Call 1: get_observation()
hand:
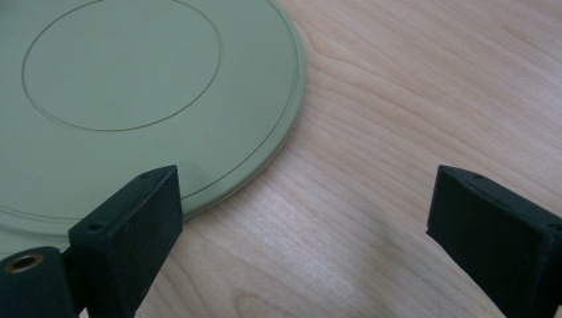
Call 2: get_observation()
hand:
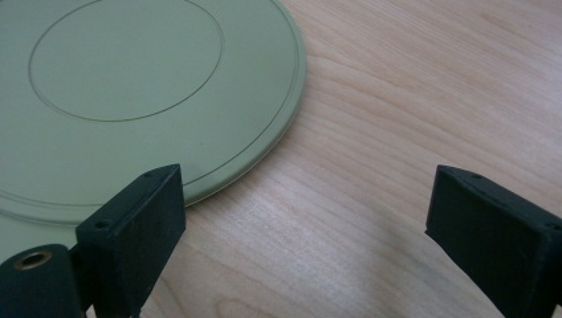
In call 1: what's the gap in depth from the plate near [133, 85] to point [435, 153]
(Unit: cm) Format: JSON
{"result_cm": 2.3}
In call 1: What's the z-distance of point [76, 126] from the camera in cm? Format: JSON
{"result_cm": 10.0}
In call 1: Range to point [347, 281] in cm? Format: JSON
{"result_cm": 10.8}
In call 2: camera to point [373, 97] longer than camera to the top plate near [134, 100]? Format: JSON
{"result": true}
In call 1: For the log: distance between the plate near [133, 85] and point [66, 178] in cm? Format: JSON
{"result_cm": 4.2}
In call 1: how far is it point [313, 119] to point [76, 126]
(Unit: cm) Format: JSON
{"result_cm": 9.6}
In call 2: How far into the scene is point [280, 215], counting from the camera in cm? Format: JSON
{"result_cm": 11.5}
